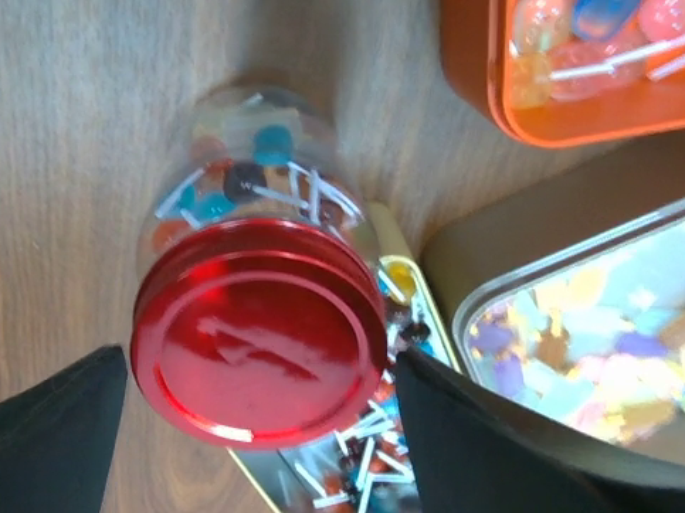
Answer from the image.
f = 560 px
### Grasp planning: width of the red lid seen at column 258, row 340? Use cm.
Somewhere near 5.9 centimetres.

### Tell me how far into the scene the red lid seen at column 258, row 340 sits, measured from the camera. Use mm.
Somewhere near 132 millimetres.

